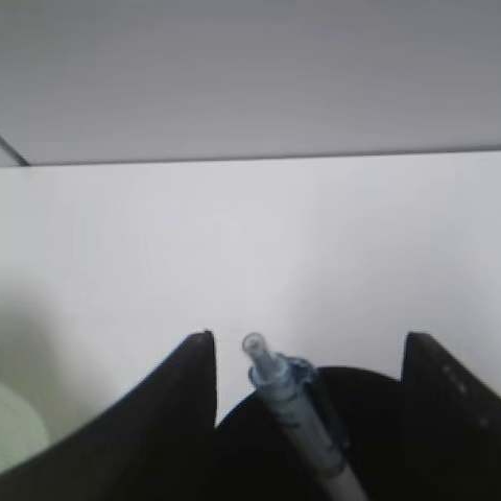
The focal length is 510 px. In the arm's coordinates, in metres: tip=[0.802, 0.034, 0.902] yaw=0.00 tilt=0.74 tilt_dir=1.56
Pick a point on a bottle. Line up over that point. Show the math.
Bottle: pixel (2, 428)
Going straight down, the gripper lands at: (306, 389)
Error right in the image ≈ -0.113 m
Error up in the image ≈ -0.010 m
Image right, in the arm's axes = (cos(yaw), sin(yaw)) = (cos(0.00), sin(0.00)) = (1.000, 0.000)
Image up, in the arm's axes = (-sin(yaw), cos(yaw)) = (0.000, 1.000)
Move = error right * image right + error up * image up = -0.113 * (1.000, 0.000) + (-0.010) * (0.000, 1.000) = (-0.113, -0.010) m
Goal = tip + move = (0.802, 0.034) + (-0.113, -0.010) = (0.689, 0.024) m
Distance to move = sqrt((-0.113)^2 + (-0.010)^2) = 0.113 m
Lined up to begin with (within 0.02 m)? 0.113 >= 0.02, so no
